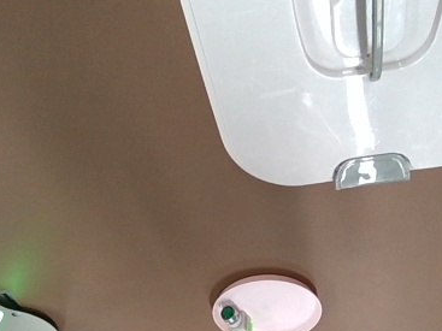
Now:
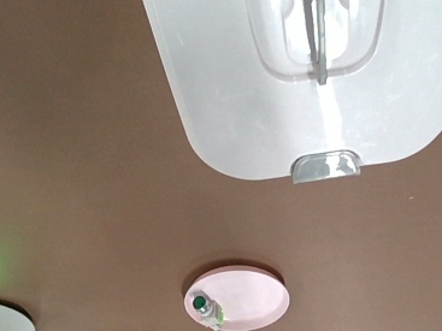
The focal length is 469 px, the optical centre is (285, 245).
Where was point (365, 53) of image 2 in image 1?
[422, 44]
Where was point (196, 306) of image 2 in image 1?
[225, 316]
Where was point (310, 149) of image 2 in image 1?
[355, 152]
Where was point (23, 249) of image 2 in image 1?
[49, 256]
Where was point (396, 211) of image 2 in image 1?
[438, 218]
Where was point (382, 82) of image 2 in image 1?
[439, 77]
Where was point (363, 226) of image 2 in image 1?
[402, 235]
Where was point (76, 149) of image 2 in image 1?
[103, 153]
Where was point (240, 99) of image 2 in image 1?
[280, 97]
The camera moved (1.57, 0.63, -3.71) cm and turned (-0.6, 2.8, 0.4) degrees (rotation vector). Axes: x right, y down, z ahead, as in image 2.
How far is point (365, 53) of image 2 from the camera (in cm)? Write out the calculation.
In image 1: (422, 44)
Lens distortion: small
With the camera's turn undone = (422, 44) rotated by (0.6, -2.8, -0.4) degrees = (397, 40)
Disparity in x = 397 - 365 = 32 px
Pixels from centre = 397 - 285 = 112 px
Depth = (focal length · move right - pixels from centre · move ahead) / disparity = (469 · 1.57 - 112 · (-3.71)) / 32 = (736.33 - (-415.52)) / 32 = 1151.85 / 32 = 36.0 cm
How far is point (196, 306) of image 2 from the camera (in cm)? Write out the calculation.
In image 1: (225, 316)
Lens distortion: small
With the camera's turn undone = (225, 316) rotated by (0.6, -2.8, -0.4) degrees = (202, 312)
Disparity in x = 202 - 196 = 6 px, too small to triangulate
Depth by eye ≈ 81.8 cm
